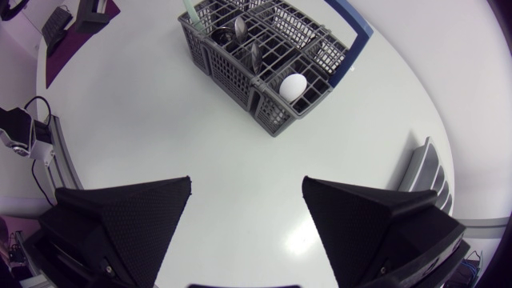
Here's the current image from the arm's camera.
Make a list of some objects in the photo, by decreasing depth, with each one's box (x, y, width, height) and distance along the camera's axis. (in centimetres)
- gray plastic cutlery basket: [178, 0, 195, 137]; 20.5 cm
- metal spoon: [211, 26, 23, 20]; 20.0 cm
- light green utensil: [182, 0, 22, 30]; 18.6 cm
- metal spoon: [234, 16, 14, 29]; 18.5 cm
- metal spoon: [251, 42, 11, 32]; 17.2 cm

